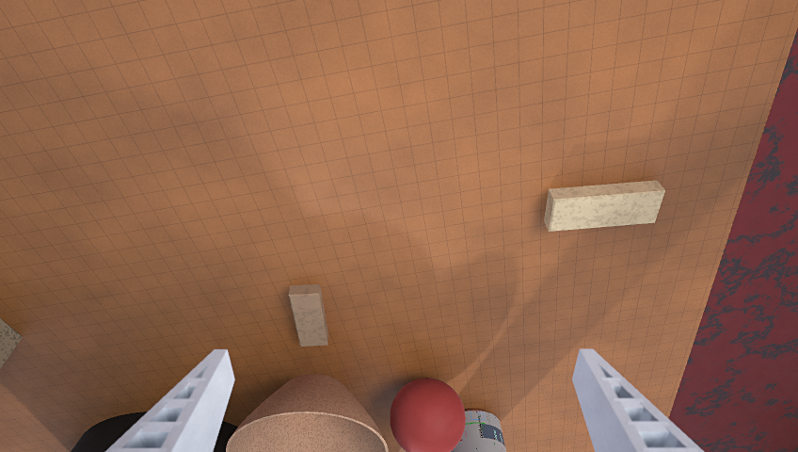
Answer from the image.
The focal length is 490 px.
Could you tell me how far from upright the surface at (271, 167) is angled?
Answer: 90°.
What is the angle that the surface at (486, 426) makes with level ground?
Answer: 90°.
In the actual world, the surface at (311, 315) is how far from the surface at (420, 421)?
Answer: 4 inches.
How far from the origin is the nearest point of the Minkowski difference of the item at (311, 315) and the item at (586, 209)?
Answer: 6 inches.
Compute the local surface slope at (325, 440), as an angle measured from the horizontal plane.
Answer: 55°.
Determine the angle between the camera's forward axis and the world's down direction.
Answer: 39°.
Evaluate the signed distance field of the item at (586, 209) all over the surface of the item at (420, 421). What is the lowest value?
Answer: 6 inches.
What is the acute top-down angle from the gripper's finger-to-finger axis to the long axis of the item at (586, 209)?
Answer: 3°.
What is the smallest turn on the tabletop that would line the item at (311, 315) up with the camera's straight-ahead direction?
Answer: 2°.
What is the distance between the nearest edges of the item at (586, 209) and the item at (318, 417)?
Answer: 7 inches.
